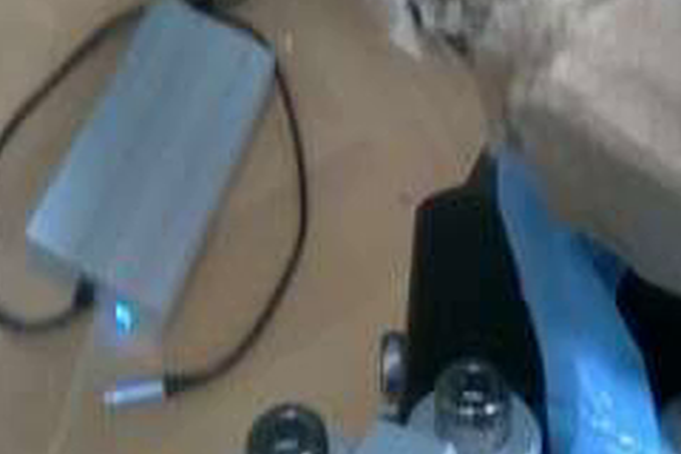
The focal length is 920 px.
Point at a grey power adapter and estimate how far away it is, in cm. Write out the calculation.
Location: (148, 168)
Edges: (75, 137), (219, 205)
Span in the image = √((219 - 75)² + (205 - 137)²) = 159 px
Physical span ≈ 14.2 cm
Distance = focal length × physical span / span in the image = 920 × 14.2 / 159 = 82.2 cm
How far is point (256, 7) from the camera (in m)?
1.027
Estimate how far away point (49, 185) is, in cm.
87.9
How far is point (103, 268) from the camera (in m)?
0.823
